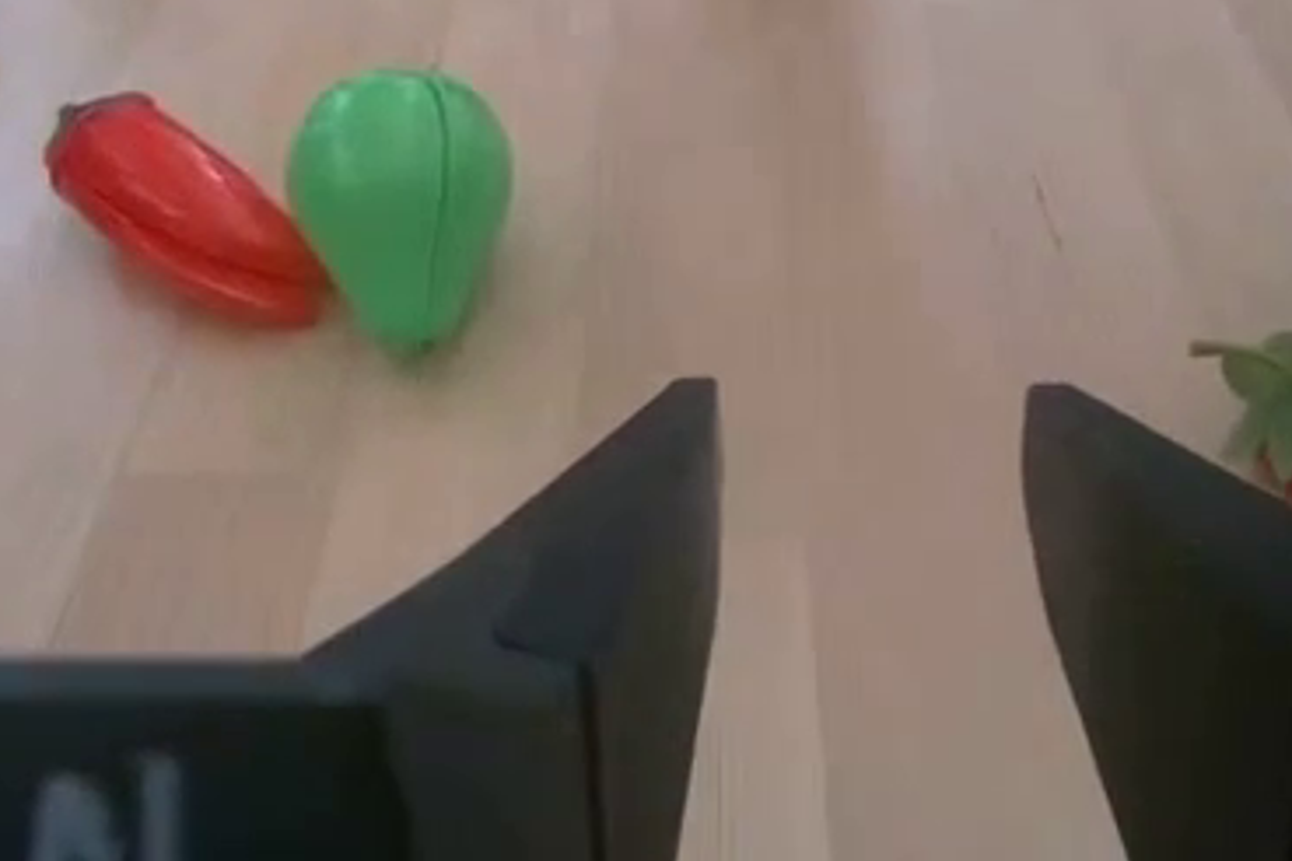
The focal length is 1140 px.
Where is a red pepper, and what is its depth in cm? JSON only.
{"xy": [176, 208], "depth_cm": 26.1}
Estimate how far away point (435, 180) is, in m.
0.243
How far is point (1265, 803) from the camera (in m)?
0.066
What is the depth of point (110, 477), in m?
0.235
